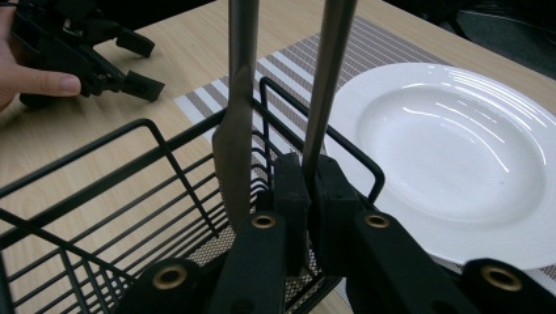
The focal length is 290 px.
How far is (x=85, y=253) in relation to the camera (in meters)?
0.12

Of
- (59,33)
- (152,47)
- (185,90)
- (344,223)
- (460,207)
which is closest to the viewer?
(344,223)

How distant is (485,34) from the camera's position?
149.9 centimetres

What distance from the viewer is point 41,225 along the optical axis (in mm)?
101

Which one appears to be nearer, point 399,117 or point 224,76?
point 399,117

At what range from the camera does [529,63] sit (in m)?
1.35

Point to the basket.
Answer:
[99, 177]

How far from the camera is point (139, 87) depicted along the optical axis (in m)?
0.29

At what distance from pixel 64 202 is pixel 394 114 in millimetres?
276

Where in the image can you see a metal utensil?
(327, 84)

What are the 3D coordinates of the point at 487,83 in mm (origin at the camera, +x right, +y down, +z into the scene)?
(208, -73, 281)

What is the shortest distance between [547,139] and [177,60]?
1.299 ft

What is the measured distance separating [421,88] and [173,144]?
0.26 m

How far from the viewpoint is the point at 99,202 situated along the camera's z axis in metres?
0.24

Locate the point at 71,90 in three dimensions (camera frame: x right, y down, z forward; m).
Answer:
(-0.186, -0.060, 0.255)

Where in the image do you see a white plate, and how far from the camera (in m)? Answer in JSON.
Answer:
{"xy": [458, 143], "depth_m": 0.269}

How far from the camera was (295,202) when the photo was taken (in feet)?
0.25

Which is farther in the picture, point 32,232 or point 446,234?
point 446,234

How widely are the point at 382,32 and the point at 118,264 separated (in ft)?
1.36

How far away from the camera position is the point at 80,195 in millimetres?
105
